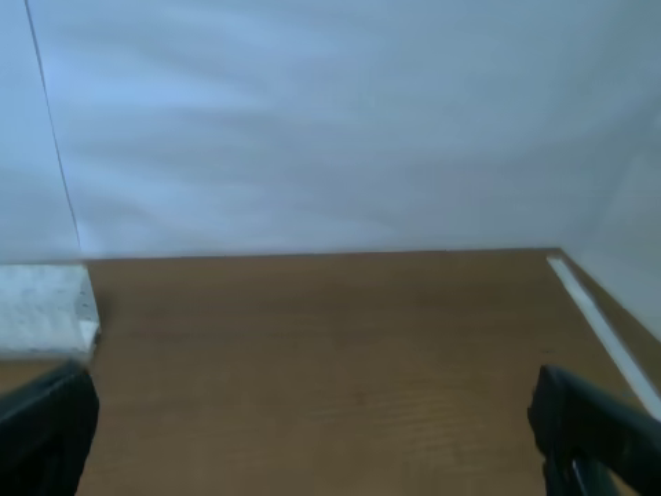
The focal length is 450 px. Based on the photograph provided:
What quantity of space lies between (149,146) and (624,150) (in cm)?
70.8

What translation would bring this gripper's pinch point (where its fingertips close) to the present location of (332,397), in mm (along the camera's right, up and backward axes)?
(5, -131, -384)

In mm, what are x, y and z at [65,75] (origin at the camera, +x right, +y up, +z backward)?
(-305, 199, -504)

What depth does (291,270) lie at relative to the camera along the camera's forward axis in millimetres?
667

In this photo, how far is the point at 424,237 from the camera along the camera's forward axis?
0.736 m

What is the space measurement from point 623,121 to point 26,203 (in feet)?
2.810

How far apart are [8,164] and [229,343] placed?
35.7cm

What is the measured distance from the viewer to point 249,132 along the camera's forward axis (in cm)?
58.3

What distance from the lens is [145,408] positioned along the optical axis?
0.444 metres

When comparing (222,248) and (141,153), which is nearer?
(141,153)

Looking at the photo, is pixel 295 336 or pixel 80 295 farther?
pixel 295 336

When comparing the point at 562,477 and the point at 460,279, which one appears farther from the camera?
the point at 460,279

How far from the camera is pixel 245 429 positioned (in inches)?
17.22

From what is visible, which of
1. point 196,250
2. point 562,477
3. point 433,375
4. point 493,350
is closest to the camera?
point 562,477

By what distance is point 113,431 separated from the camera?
1.372ft

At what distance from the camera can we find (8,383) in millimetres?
449

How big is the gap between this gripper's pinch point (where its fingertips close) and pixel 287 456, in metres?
0.364

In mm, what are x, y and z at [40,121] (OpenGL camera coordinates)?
(-349, 152, -525)

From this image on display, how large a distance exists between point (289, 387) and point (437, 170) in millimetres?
381

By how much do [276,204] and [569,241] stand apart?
20.66 inches

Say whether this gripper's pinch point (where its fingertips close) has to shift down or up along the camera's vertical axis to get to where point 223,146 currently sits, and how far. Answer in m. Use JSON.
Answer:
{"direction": "up", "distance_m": 0.163}

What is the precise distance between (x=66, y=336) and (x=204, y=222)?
238 mm

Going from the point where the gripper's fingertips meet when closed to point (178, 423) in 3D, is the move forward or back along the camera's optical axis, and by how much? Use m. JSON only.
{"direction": "forward", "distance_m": 0.336}

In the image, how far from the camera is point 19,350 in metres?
0.472

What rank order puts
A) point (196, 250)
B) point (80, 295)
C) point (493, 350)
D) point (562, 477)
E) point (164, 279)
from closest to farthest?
1. point (562, 477)
2. point (80, 295)
3. point (493, 350)
4. point (164, 279)
5. point (196, 250)

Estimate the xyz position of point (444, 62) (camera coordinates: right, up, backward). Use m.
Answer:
(0.145, 0.238, -0.583)

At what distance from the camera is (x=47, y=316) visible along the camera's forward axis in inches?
17.89
